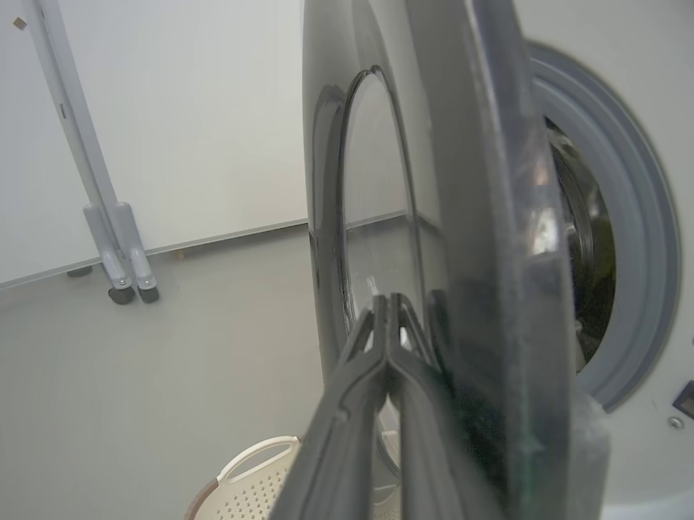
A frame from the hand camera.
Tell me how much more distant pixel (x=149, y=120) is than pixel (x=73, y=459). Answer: Roughly 0.416 m
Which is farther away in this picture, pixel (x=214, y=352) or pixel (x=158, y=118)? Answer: Pixel (x=158, y=118)
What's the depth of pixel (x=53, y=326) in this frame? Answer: Roughly 0.951 m
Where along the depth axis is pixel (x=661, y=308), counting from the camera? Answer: Roughly 0.177 m
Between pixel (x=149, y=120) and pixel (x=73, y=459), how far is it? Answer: Roughly 0.851 m
